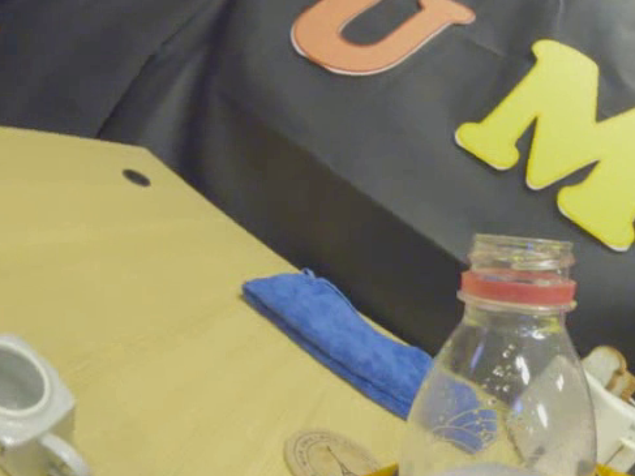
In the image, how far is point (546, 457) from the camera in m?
0.08

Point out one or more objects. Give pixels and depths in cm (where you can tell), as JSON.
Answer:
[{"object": "coaster", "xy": [327, 457], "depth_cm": 31.9}, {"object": "uncapped water bottle", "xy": [497, 417]}]

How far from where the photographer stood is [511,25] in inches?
26.73

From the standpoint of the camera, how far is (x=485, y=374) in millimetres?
93

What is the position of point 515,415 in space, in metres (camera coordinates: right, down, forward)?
(0.045, 0.050, 0.084)

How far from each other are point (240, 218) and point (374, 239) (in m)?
0.29

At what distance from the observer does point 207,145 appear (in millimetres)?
893

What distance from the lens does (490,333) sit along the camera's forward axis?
0.10m

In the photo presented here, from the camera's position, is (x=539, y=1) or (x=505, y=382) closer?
(x=505, y=382)

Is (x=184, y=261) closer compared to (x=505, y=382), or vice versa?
(x=505, y=382)

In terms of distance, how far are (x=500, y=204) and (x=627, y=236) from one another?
0.734 ft

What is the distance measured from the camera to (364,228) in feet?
2.36

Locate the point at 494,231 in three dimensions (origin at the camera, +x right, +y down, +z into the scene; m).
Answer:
(0.281, -0.014, 0.623)

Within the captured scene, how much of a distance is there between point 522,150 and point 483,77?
0.615 feet

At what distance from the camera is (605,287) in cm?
53.5

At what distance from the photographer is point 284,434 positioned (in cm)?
33.3

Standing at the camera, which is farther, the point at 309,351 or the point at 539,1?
the point at 539,1

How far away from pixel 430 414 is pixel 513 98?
2.321 ft
